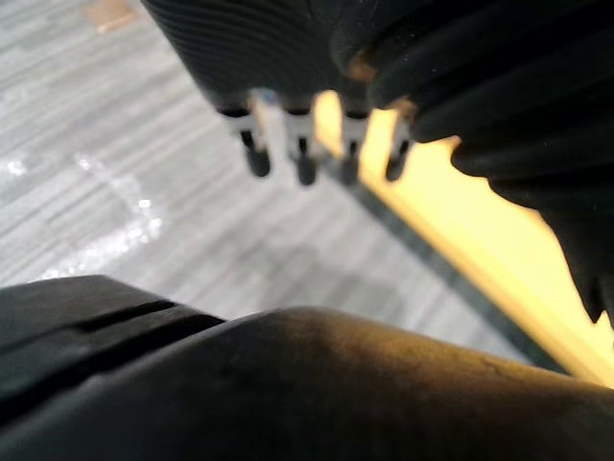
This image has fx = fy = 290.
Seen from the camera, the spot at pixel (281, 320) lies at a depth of 11.3 cm.
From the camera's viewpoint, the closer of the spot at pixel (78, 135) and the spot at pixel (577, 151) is the spot at pixel (577, 151).
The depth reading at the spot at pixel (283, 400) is 7.2 cm.
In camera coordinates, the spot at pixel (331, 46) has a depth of 7.7 cm.
